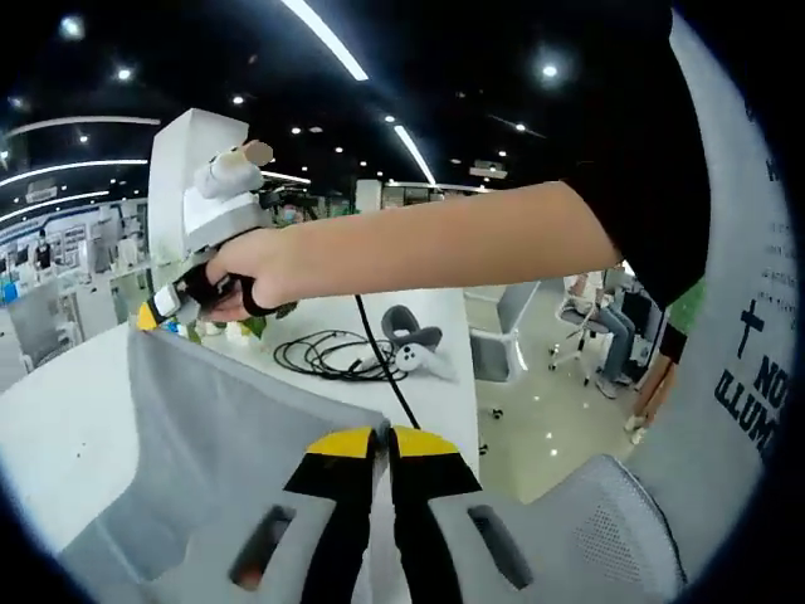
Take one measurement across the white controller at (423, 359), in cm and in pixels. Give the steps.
Actual size ≈ 11.6 cm
Edges: (396, 354), (449, 365)
Apparent size = √((449 - 396)² + (365 - 354)²) = 54 px
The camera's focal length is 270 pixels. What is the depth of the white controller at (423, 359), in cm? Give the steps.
Distance = focal length · actual size / apparent size = 270 · 11.6 / 54 = 58.0 cm
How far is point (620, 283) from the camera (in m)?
3.966
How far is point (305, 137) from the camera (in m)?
3.697
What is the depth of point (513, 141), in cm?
377.5
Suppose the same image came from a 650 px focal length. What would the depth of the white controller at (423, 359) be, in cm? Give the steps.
Distance = focal length · actual size / apparent size = 650 · 11.6 / 54 = 139.6 cm
